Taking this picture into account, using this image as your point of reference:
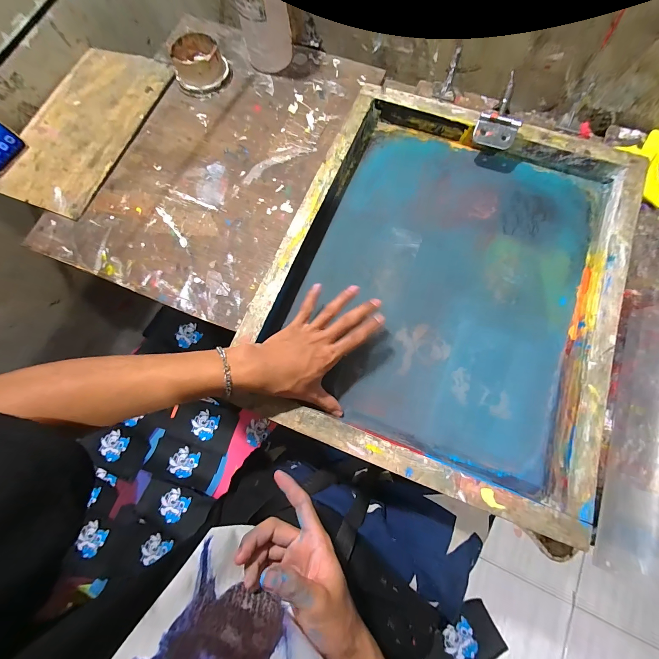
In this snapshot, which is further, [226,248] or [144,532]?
[144,532]

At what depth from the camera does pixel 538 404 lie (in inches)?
15.38

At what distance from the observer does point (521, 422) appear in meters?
0.38

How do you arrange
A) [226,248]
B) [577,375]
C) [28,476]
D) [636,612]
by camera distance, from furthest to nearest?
1. [636,612]
2. [226,248]
3. [577,375]
4. [28,476]

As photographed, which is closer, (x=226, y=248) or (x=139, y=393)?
(x=139, y=393)

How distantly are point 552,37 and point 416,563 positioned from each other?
2.622 feet

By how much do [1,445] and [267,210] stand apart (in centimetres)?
40.9

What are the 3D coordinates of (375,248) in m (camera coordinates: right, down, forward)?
(0.071, -0.126, 0.458)

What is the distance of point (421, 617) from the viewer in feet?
1.22

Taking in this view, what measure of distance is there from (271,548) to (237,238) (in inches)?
16.42

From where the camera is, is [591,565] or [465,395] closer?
[465,395]

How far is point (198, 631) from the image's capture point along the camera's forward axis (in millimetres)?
227

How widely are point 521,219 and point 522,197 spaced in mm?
41

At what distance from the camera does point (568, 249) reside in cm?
44.7

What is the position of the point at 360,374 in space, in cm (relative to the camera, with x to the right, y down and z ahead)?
(4.3, 6.2, 40.9)

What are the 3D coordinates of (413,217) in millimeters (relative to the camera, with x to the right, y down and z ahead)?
(134, -178, 471)

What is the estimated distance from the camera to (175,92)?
21.68 inches

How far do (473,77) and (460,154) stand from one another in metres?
0.18

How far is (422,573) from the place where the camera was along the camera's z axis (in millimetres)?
383

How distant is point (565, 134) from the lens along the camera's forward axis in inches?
17.97

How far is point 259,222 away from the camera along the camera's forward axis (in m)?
0.48

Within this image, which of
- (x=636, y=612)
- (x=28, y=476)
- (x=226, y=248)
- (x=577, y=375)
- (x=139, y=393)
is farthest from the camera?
(x=636, y=612)

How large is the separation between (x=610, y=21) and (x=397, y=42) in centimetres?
31.6
